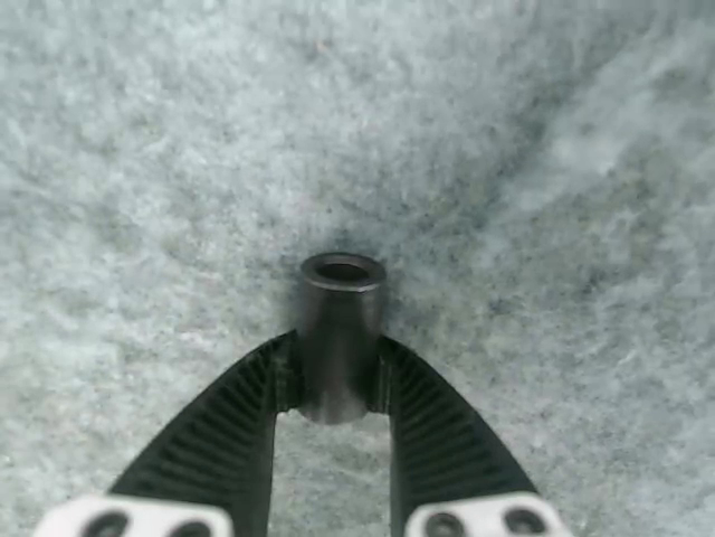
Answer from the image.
When the dark sleeve seen at [341, 320] and point [99, 425] are compared by camera distance, the farther is point [99, 425].
Behind point [530, 105], at a greater camera distance, sits point [688, 430], by 3.0 cm.
The distance from point [374, 232] to the dark sleeve seen at [341, 320] is 2.1 cm.
From the camera's viewpoint, the closer of point [677, 342] and point [559, 99] is point [559, 99].
The distance from point [99, 425] to point [99, 300] is 3.7 cm.
Point [688, 430] lies at a distance from point [559, 99] of about 9.2 cm.
